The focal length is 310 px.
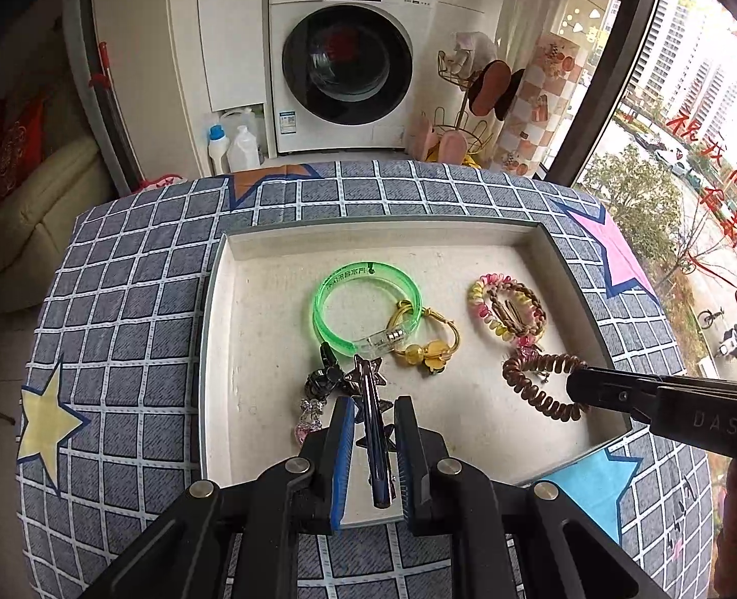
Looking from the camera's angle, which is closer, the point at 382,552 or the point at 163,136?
the point at 382,552

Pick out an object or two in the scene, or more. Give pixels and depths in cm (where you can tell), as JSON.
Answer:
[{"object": "shallow tray", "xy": [213, 334], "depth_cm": 19.0}, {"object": "pink charm", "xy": [304, 432]}, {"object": "window", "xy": [677, 130]}, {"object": "green bangle", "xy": [366, 308]}, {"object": "rack", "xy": [462, 116], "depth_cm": 114.9}, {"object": "yellow flower bracelet", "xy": [430, 341]}]

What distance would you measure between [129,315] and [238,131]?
3.636 ft

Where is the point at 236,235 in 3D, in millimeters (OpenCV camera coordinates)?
(-104, -52, 231)

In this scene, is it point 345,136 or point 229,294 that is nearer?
point 229,294

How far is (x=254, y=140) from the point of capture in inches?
43.22

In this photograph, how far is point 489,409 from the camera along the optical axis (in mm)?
196

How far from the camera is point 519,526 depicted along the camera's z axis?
5.7 cm

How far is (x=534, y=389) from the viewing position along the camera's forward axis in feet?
0.483

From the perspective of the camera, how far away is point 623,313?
0.859 ft

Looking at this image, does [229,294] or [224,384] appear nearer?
[224,384]

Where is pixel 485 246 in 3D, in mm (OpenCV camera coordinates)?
(112, -53, 286)

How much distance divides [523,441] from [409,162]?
1.034ft

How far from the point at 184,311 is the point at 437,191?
27.8 centimetres

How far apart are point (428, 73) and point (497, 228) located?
1.132 metres

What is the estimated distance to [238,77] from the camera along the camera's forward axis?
927mm

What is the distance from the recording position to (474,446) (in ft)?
0.595

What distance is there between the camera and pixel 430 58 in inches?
37.34
